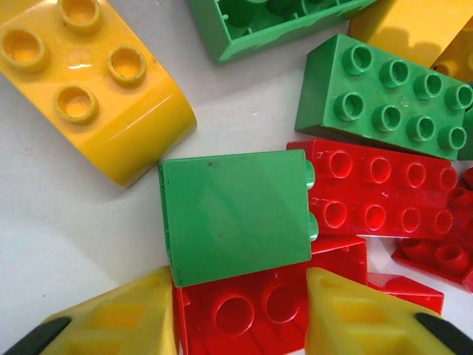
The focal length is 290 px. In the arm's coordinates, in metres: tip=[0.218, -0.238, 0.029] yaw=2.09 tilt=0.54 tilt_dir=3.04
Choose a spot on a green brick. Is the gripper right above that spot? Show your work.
Green brick: pixel (235, 27)
Going straight down, the gripper lands at: (241, 285)
Gap right in the picture ~ -0.002 m
Gap up in the picture ~ 0.081 m
Picture right, in the arm's axes = (cos(yaw), sin(yaw)) = (cos(2.09), sin(2.09)) = (-0.496, 0.868)
Picture up, in the arm's axes = (-sin(yaw), cos(yaw)) = (-0.868, -0.496)
Move = gap right * picture right + gap up * picture up = -0.002 * (-0.496, 0.868) + 0.081 * (-0.868, -0.496) = (-0.069, -0.042) m
Target = tip + move = (0.218, -0.238) + (-0.069, -0.042) = (0.149, -0.280) m
Distance to move = sqrt((-0.069)**2 + (-0.042)**2) = 0.081 m
Lined up (within 0.02 m)? 0.081 >= 0.02, so no
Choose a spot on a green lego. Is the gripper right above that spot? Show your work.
Green lego: pixel (237, 217)
Going straight down, the gripper lands at: (241, 285)
Gap right in the picture ~ -0.007 m
Gap up in the picture ~ 0.025 m
Picture right, in the arm's axes = (cos(yaw), sin(yaw)) = (cos(2.09), sin(2.09)) = (-0.496, 0.868)
Picture up, in the arm's axes = (-sin(yaw), cos(yaw)) = (-0.868, -0.496)
Move = gap right * picture right + gap up * picture up = -0.007 * (-0.496, 0.868) + 0.025 * (-0.868, -0.496) = (-0.018, -0.018) m
Target = tip + move = (0.218, -0.238) + (-0.018, -0.018) = (0.200, -0.256) m
Distance to move = sqrt((-0.018)**2 + (-0.018)**2) = 0.025 m
Lined up (within 0.02 m)? 0.025 >= 0.02, so no
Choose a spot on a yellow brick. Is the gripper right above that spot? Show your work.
Yellow brick: pixel (414, 29)
Going straight down, the gripper lands at: (241, 285)
Gap right in the picture ~ 0.063 m
Gap up in the picture ~ 0.086 m
Picture right, in the arm's axes = (cos(yaw), sin(yaw)) = (cos(2.09), sin(2.09)) = (-0.496, 0.868)
Picture up, in the arm's axes = (-sin(yaw), cos(yaw)) = (-0.868, -0.496)
Move = gap right * picture right + gap up * picture up = 0.063 * (-0.496, 0.868) + 0.086 * (-0.868, -0.496) = (-0.106, 0.012) m
Target = tip + move = (0.218, -0.238) + (-0.106, 0.012) = (0.112, -0.226) m
Distance to move = sqrt((-0.106)**2 + 0.012**2) = 0.107 m
Lined up (within 0.02 m)? 0.107 >= 0.02, so no
